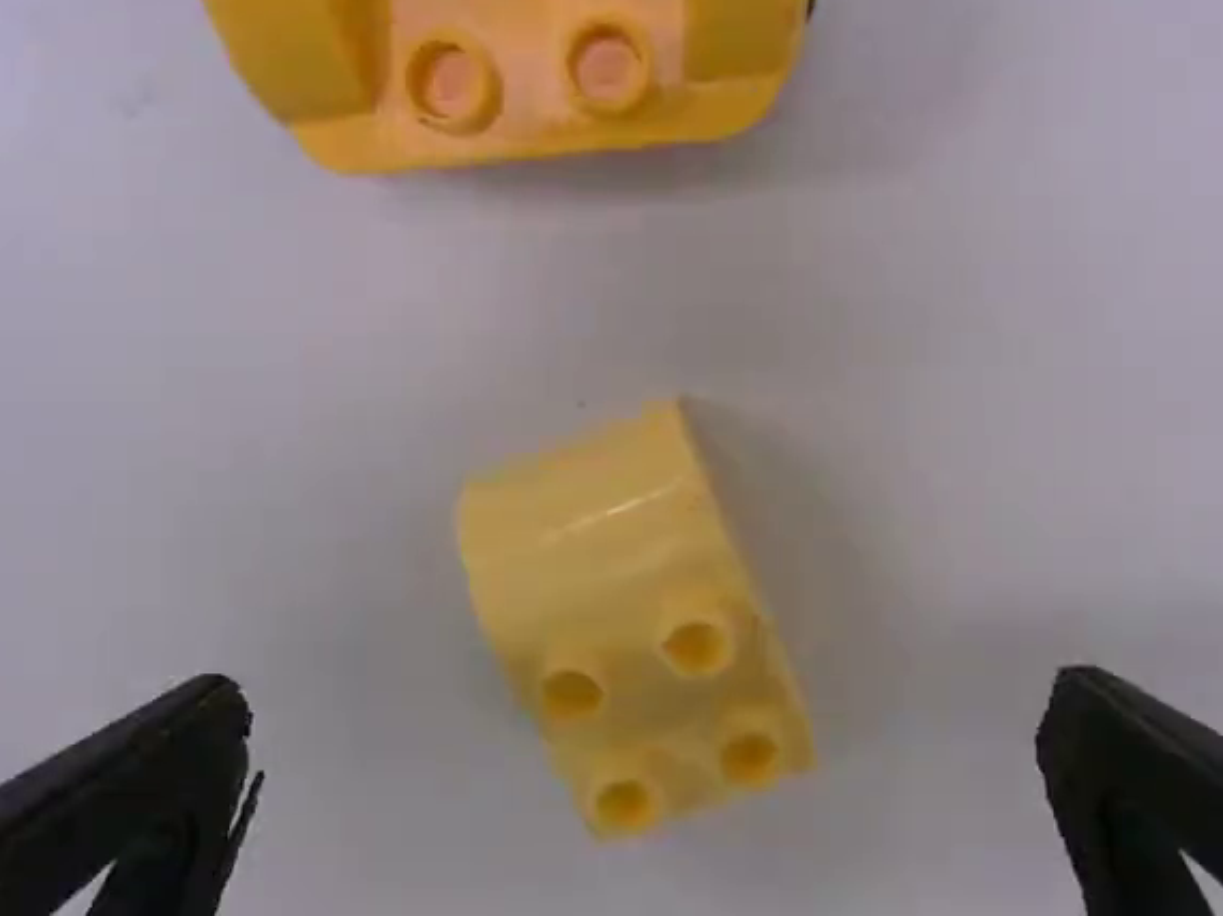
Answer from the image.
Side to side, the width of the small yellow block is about 30 millimeters.
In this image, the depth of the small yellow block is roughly 97 millimeters.
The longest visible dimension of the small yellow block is 48 millimeters.
